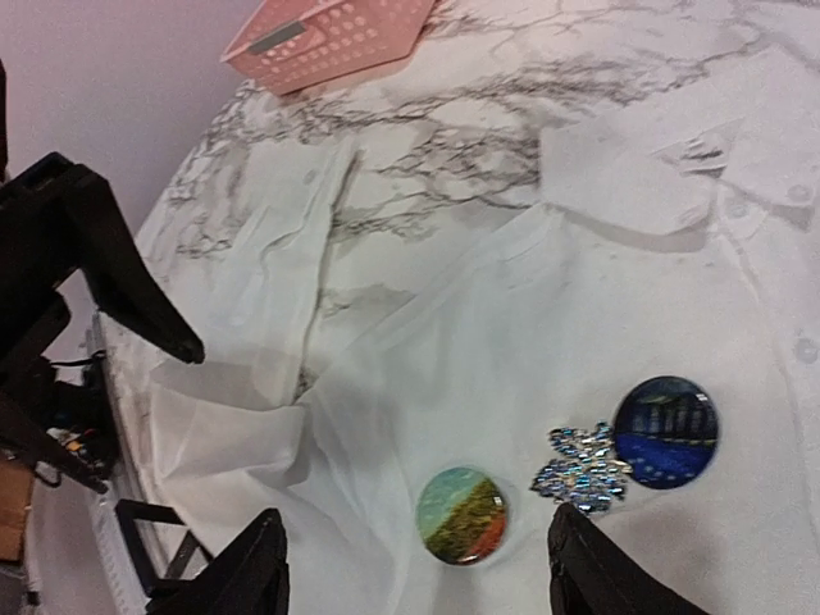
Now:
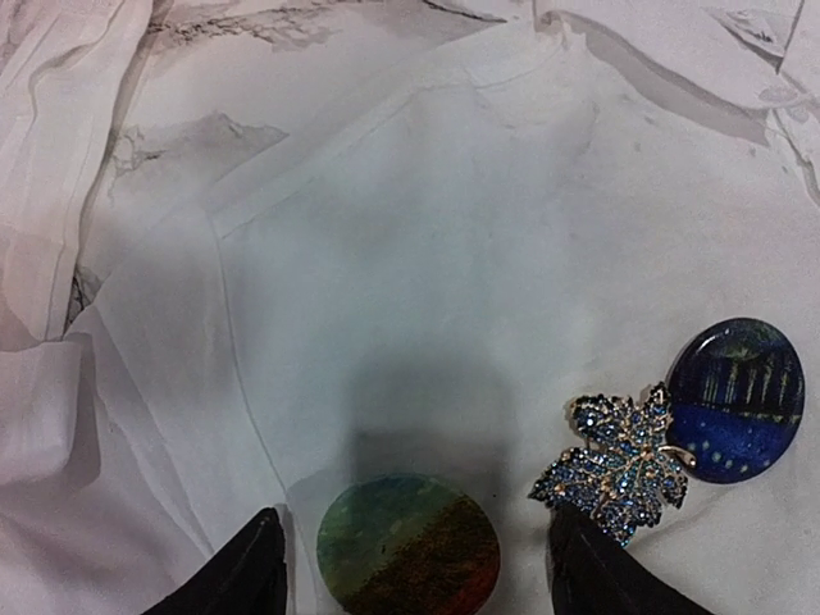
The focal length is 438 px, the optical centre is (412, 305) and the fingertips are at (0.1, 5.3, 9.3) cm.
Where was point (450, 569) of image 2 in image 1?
[478, 520]
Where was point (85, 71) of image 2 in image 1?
[298, 252]
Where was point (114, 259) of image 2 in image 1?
[325, 365]
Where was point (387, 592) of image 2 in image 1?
[447, 535]
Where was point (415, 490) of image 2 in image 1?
[464, 475]
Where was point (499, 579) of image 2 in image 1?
[505, 530]
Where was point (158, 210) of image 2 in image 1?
[348, 339]
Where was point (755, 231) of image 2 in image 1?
[682, 315]
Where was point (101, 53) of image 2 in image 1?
[304, 240]
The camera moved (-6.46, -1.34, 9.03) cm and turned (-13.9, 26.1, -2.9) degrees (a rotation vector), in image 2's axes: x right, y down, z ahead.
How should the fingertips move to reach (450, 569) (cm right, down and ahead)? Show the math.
In image 1: (478, 520)
Lens distortion: noticeable, but triangulation still works here
With the camera's turn undone = (478, 520) rotated by (13.9, -26.1, 2.9) degrees = (268, 402)
Disparity in x = 268 - 450 = -182 px
Pixels from centre = 268 - 412 = -144 px
Depth = (focal length * move right - pixels from centre * move ahead) / disparity = (438 * (-6.46) - (-144) * 9.03) / (-182) = (-2829.48 - (-1300.32)) / (-182) = -1529.16 / (-182) = 8.4 cm
Right of the camera ~ 0.8 cm
Down from the camera ~ 5.8 cm
Offset = (right, down, depth) - fingertips = (0.8, 5.8, 8.4) - (0.1, 5.3, 9.3) = (0.7, 0.5, -0.9) cm
Is that point where the fingertips would close? yes
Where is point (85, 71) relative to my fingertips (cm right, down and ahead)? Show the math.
In image 1: (298, 252)
Lens distortion: too large to triangulate
Depth ~ 12.9 cm
Right of the camera ~ -13.7 cm
Down from the camera ~ -9.8 cm
Offset = (right, down, depth) - fingertips = (-13.7, -9.8, 12.9) - (0.1, 5.3, 9.3) = (-13.8, -15.1, 3.6) cm
Is that point where the fingertips would close? no
